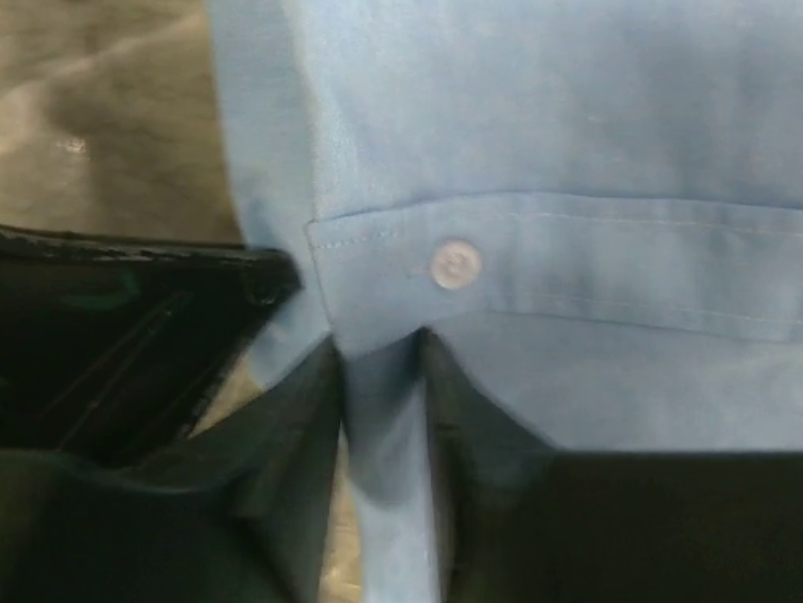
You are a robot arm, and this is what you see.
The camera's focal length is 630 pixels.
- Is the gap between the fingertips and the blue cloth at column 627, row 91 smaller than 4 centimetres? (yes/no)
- No.
